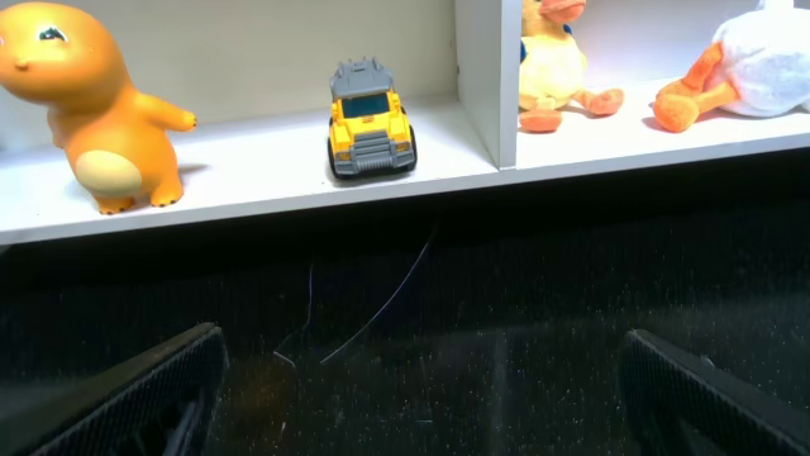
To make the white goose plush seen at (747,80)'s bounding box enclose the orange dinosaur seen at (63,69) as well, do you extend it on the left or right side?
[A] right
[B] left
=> B
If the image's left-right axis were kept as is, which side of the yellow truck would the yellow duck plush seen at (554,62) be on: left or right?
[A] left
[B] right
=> B
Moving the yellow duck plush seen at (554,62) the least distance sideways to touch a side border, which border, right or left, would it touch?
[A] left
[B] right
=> B
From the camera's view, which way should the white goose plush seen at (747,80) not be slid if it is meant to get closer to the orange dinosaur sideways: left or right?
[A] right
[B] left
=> A
